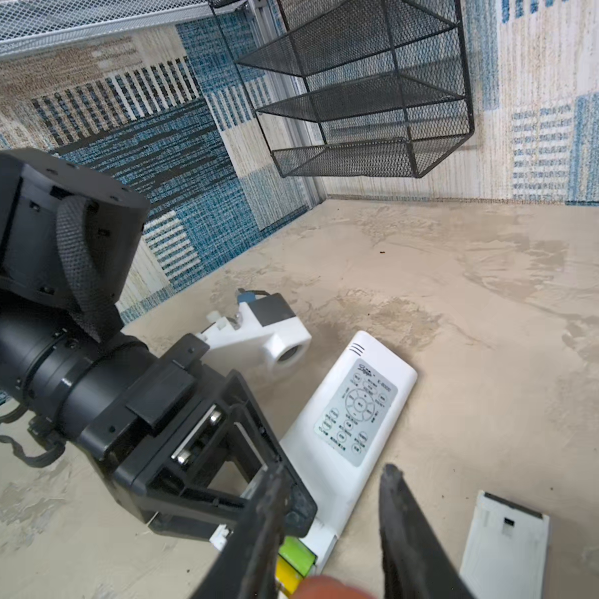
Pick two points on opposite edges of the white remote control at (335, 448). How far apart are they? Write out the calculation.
True size ≈ 5.8 cm
Opposite edges: (290, 426), (374, 467)
Apparent size = √((374 - 290)² + (467 - 426)²) = 93 px
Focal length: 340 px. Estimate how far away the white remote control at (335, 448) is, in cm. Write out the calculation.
Distance from the camera = focal length × true size / apparent size = 340 × 5.8 / 93 = 21.2 cm
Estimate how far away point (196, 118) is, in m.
0.612
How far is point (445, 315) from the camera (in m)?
0.308
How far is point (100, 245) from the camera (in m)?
0.169
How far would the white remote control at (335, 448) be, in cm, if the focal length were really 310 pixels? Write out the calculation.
Distance from the camera = focal length × true size / apparent size = 310 × 5.8 / 93 = 19.3 cm
